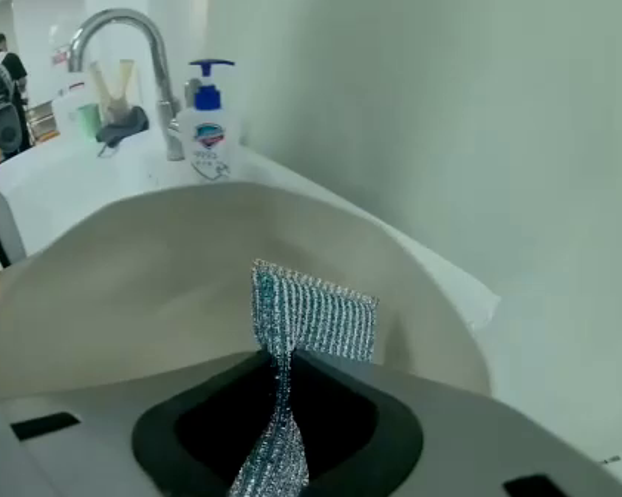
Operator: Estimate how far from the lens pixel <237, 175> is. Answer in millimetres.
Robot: 277 millimetres
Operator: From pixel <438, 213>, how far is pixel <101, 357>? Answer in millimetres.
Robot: 421 millimetres
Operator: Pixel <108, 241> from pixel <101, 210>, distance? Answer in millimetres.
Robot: 26 millimetres
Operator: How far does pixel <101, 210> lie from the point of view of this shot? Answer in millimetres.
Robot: 131 millimetres
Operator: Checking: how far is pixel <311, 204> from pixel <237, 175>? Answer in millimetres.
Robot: 146 millimetres
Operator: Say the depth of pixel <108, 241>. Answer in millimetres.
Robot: 137 millimetres
